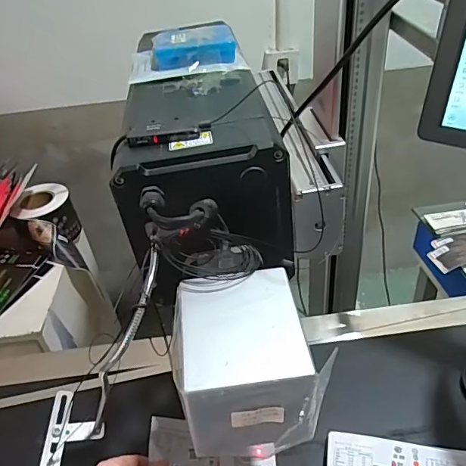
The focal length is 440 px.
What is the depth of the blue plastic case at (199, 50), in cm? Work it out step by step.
Edge pixels: (151, 52), (236, 42)
Real size ≈ 11.9 cm
Size in pixels = sqrt((236 - 151)^2 + (52 - 42)^2) = 86 px
Depth = focal length * real size / size in pixels = 440 * 11.9 / 86 = 60.9 cm
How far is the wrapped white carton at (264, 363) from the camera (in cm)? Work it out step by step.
Edge pixels: (270, 268), (270, 455)
Real size ≈ 15.7 cm
Size in pixels = 455 - 268 = 187 px
Depth = focal length * real size / size in pixels = 440 * 15.7 / 187 = 36.9 cm
